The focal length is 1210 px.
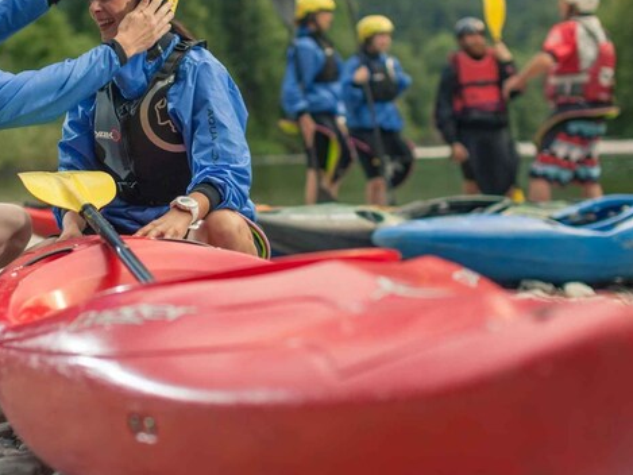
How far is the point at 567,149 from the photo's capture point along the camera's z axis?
8.56 metres

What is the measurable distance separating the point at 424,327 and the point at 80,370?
0.69m

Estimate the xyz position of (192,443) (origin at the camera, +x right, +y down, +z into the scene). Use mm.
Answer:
(-209, 345, 2037)

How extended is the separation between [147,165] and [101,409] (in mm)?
1834

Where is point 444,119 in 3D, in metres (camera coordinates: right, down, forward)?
(1.00, -0.93, 9.54)

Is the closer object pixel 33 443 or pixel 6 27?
pixel 33 443

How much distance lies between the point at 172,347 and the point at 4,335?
666 millimetres

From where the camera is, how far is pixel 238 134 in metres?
3.87

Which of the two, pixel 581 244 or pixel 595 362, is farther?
pixel 581 244

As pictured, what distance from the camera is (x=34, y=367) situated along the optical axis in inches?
96.4

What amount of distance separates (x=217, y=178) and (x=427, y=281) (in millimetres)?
1644

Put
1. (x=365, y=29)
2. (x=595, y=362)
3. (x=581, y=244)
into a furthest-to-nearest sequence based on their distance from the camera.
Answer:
(x=365, y=29)
(x=581, y=244)
(x=595, y=362)

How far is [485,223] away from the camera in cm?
683

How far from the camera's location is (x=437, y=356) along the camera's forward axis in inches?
76.1

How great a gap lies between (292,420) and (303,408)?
3 centimetres

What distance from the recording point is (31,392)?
2.48m

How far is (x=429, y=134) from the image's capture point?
53.0 meters

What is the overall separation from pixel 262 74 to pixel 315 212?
41.1 metres

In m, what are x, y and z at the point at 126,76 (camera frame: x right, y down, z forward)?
(-0.62, -0.53, 3.92)

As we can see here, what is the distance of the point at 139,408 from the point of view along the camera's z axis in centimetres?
213

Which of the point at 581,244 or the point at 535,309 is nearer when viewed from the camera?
the point at 535,309

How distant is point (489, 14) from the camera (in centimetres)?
954

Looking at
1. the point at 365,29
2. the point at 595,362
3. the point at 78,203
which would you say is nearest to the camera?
the point at 595,362
